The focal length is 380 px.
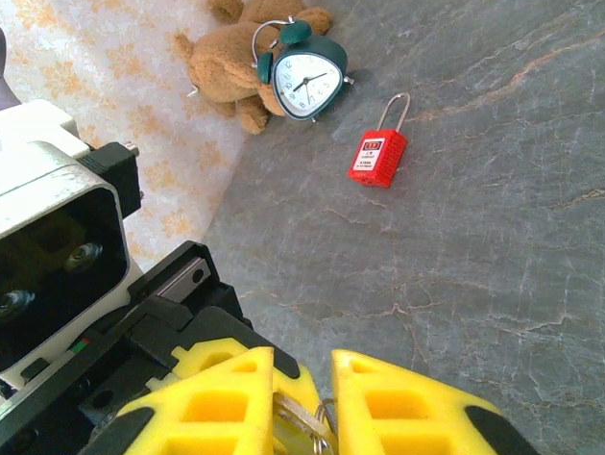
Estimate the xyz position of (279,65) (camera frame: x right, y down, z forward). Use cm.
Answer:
(-2.5, -17.9, 41.5)

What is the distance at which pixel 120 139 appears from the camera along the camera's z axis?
24.35 inches

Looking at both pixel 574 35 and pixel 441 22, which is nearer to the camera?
pixel 574 35

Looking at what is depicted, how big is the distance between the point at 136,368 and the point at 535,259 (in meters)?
0.201

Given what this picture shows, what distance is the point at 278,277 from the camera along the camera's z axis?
1.340 feet

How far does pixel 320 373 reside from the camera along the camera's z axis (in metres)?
0.303

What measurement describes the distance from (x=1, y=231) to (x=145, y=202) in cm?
63.2

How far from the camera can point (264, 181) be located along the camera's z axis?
20.85 inches

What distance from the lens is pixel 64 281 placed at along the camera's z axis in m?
0.095

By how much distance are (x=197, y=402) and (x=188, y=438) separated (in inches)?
0.47

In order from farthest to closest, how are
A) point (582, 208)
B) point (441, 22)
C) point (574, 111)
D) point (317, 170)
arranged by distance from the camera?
point (317, 170)
point (441, 22)
point (574, 111)
point (582, 208)

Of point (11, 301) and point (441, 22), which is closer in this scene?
point (11, 301)

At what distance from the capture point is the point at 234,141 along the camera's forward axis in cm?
70.6

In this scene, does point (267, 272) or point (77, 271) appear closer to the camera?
point (77, 271)

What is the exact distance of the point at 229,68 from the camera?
1.658 feet

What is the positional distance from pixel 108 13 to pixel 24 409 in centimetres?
63.1

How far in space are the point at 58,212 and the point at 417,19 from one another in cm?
39.9

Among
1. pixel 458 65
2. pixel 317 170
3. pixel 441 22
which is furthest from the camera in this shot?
pixel 317 170

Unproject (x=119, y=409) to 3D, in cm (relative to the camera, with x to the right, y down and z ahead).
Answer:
(-5.2, 5.1, 10.6)

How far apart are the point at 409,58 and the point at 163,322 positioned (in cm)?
34.3

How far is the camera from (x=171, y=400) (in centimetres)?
6.7

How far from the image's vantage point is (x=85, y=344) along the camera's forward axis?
0.419ft

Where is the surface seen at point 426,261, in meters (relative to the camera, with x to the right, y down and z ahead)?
(0.087, 0.023, 0.260)
